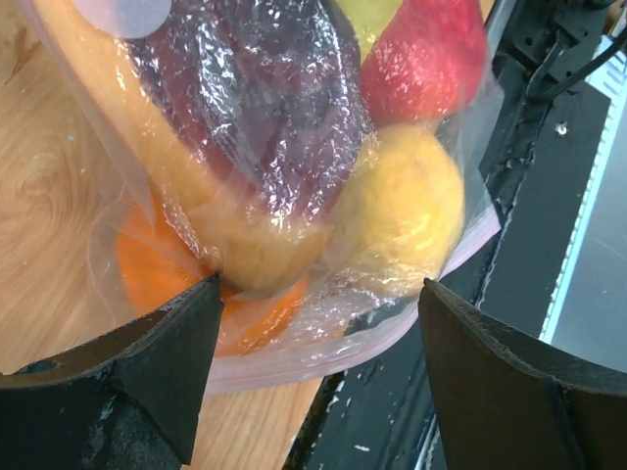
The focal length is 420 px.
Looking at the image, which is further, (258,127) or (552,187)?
(552,187)

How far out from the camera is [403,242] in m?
0.172

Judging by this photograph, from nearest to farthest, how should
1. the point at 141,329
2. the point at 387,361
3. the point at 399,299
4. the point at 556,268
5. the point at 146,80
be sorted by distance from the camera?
the point at 141,329
the point at 146,80
the point at 399,299
the point at 387,361
the point at 556,268

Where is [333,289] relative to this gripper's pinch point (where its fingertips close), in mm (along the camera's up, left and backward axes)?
(-4, -6, -25)

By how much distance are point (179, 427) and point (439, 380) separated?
0.072 meters

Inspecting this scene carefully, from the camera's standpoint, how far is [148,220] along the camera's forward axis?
5.90 inches

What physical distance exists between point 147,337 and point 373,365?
16.7cm

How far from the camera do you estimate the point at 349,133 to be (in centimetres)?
13.9

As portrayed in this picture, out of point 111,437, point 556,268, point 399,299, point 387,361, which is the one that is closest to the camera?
point 111,437

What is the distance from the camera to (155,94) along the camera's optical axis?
0.407 ft

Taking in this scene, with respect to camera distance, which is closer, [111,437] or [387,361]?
[111,437]

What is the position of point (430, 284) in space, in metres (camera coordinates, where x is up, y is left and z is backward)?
(-0.016, -0.038, -0.137)

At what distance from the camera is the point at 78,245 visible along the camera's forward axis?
0.642 feet

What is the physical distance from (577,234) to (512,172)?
6.8cm

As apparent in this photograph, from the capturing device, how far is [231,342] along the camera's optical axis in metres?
0.157

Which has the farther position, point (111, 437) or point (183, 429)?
point (183, 429)

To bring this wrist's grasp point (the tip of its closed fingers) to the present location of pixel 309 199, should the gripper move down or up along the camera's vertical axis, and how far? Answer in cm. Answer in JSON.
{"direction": "up", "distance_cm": 3.0}

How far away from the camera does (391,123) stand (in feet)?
0.580

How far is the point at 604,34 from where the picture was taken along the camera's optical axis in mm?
323

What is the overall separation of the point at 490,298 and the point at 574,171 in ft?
0.386

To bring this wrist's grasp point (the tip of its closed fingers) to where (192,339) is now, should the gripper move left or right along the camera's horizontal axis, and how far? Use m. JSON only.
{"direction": "left", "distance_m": 0.035}

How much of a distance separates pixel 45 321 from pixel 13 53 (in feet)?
0.403

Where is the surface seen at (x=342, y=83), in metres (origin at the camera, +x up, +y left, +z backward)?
(0.049, -0.009, -0.138)

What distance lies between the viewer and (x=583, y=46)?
0.993ft

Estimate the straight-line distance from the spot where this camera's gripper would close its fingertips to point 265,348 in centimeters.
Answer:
3.5

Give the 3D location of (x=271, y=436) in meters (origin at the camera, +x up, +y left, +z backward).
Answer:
(-0.103, 0.021, -0.214)

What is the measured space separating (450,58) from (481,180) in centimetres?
11.1
